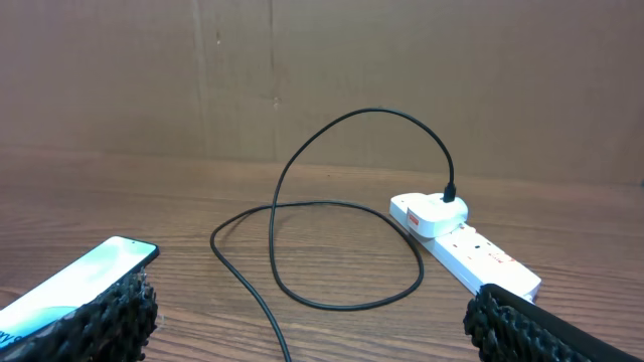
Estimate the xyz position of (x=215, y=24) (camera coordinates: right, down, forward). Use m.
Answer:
(-0.180, -0.271, 0.567)

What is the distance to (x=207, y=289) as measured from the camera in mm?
343

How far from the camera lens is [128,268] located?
35.6cm

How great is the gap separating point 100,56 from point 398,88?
1.853 ft

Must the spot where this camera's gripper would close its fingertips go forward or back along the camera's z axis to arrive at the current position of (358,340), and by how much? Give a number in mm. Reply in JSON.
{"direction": "forward", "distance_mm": 195}

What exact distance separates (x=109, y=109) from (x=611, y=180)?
964 millimetres

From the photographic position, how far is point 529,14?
0.496m

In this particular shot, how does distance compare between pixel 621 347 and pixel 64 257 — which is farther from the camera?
pixel 64 257

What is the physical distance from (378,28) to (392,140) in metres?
0.193

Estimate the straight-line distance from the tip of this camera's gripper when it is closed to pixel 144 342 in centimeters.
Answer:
5.0

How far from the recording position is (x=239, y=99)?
613 mm

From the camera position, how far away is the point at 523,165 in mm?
589

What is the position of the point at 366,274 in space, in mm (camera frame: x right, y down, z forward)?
(54, 106, 367)

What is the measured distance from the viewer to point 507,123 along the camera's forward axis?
564 millimetres

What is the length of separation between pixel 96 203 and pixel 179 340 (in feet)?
1.062

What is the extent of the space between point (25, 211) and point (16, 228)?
50 mm

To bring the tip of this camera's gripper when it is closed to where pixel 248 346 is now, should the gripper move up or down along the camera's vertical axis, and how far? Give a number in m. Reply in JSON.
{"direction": "down", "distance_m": 0.111}

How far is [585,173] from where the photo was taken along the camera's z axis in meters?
0.579

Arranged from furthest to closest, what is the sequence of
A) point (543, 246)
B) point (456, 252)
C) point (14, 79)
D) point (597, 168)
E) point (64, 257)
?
point (14, 79), point (597, 168), point (543, 246), point (64, 257), point (456, 252)

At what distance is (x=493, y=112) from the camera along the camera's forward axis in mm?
560

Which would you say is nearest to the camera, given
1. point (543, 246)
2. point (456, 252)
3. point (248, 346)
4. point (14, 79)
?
point (248, 346)

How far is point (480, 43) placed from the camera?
20.51 inches

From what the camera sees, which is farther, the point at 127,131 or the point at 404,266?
the point at 127,131

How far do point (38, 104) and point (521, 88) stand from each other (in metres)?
0.934

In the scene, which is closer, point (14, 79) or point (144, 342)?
point (144, 342)

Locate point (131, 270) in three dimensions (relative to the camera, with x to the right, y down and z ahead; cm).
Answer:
(-20.7, 10.1, 35.7)

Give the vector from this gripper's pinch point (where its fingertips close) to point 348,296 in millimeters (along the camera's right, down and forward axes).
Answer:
(31, 86, 243)
